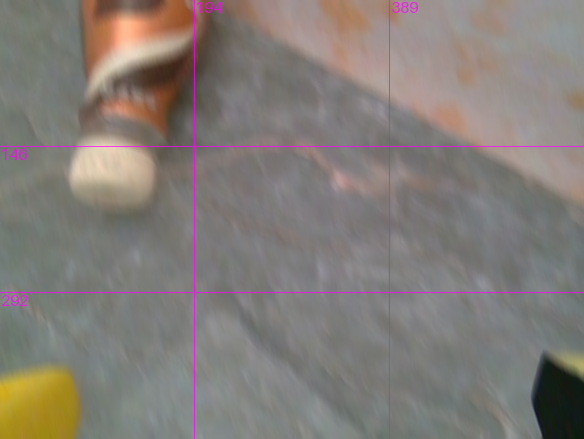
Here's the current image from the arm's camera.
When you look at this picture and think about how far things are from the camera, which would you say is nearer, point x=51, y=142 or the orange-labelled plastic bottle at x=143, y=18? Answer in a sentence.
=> The nearer one is the orange-labelled plastic bottle at x=143, y=18.
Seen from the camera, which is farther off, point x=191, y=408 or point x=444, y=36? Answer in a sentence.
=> Point x=444, y=36 sits farther back.
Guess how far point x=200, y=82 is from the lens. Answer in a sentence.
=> That's 9.6 in.
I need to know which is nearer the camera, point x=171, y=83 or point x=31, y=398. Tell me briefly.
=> Looks like point x=31, y=398.
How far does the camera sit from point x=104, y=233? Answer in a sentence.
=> I'd estimate 7.9 in.
